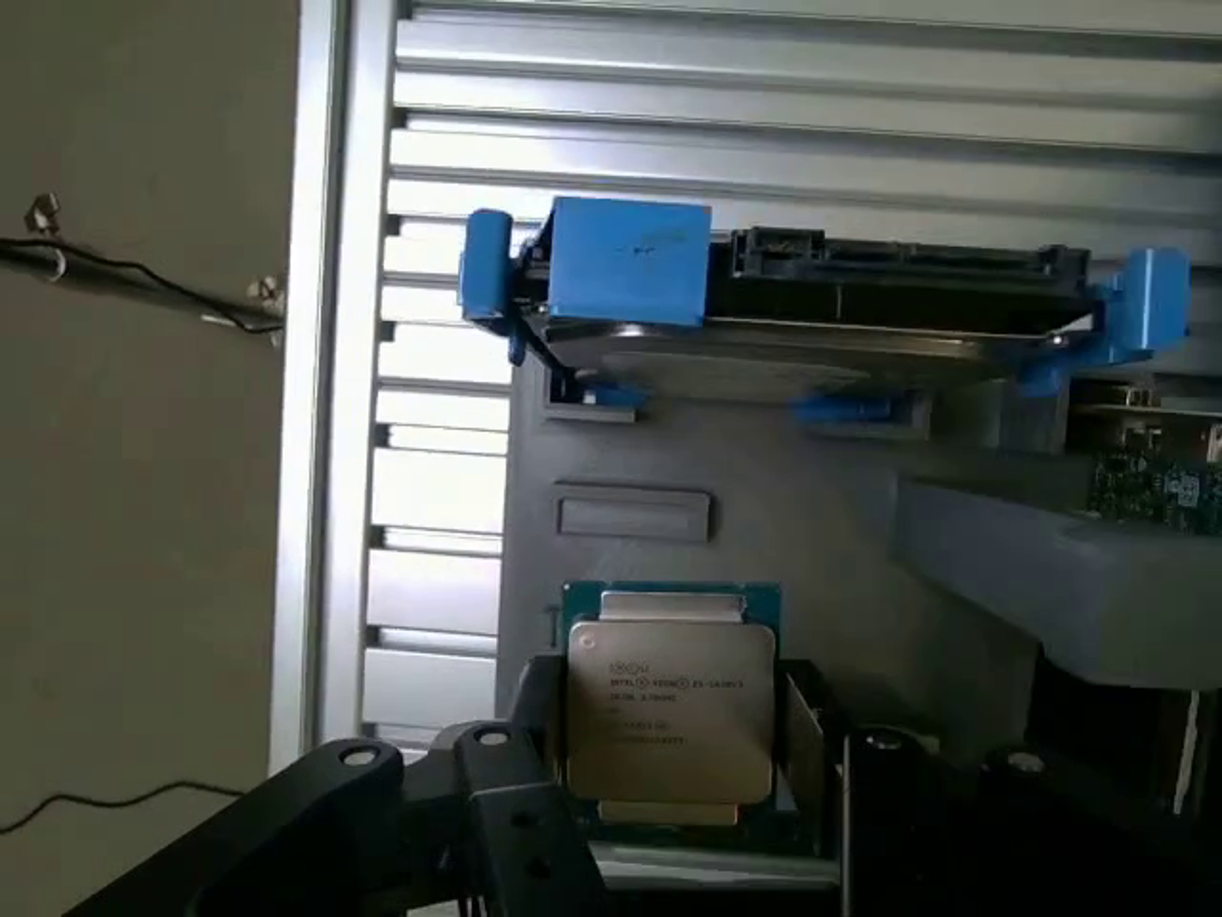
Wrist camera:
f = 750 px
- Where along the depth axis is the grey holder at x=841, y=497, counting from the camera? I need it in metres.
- 0.27 metres
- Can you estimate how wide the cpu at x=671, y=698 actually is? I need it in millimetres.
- 38 millimetres
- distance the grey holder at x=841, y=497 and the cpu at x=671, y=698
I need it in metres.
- 0.16 metres
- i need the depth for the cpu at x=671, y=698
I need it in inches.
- 5 inches
